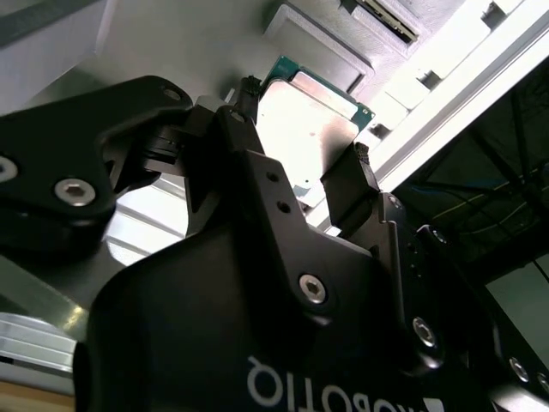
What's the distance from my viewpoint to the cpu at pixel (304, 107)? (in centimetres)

14.8

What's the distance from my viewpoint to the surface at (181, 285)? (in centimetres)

6.6

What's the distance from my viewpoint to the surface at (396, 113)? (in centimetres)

20.8

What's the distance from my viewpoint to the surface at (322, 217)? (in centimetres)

26.5

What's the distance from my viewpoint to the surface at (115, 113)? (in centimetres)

8.7

